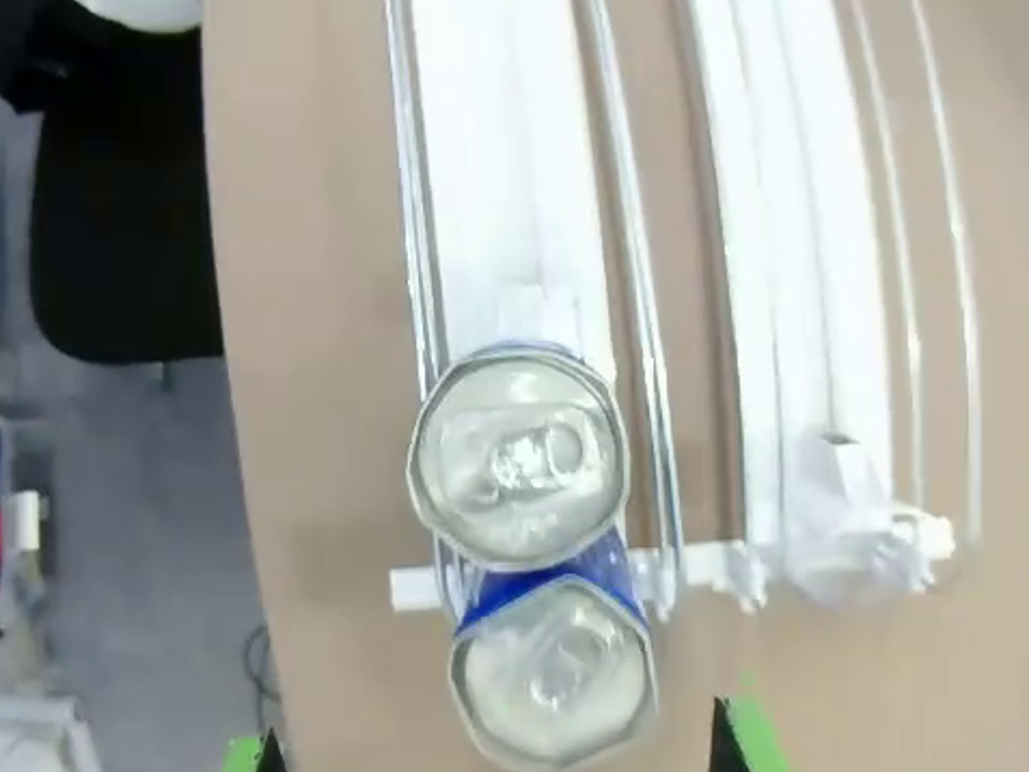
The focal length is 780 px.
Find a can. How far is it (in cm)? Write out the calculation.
Position in the image: (518, 458)
Edge pixels: (517, 343), (517, 570)
Apparent size = 570 − 343 = 227 px
Real size ≈ 5.2 cm
Depth = focal length × real size ÷ apparent size = 780 × 5.2 ÷ 227 = 17.9 cm
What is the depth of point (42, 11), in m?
0.614
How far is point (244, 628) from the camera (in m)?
1.294
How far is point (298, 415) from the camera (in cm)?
32.5
